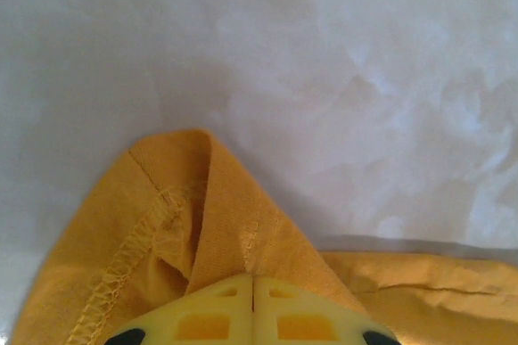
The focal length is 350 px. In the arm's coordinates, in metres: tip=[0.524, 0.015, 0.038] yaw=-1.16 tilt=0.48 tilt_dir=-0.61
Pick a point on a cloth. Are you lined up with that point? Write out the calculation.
Cloth: pixel (177, 219)
Going straight down, the gripper lands at: (229, 264)
Gap right in the picture ≈ -0.018 m
Gap up in the picture ≈ 0.021 m
Picture right, in the arm's axes = (cos(yaw), sin(yaw)) = (cos(-1.16), sin(-1.16)) = (0.399, -0.917)
Picture up, in the arm's axes = (-sin(yaw), cos(yaw)) = (0.917, 0.399)
Move = gap right · picture right + gap up · picture up = -0.018 · (0.399, -0.917) + 0.021 · (0.917, 0.399) = (0.012, 0.025) m
New position = tip + move = (0.524, 0.015) + (0.012, 0.025) = (0.536, 0.040) m
Length of the move = √(0.012² + 0.025²) = 0.028 m
Lined up (within 0.02 m)? 0.028 ≥ 0.02, so no
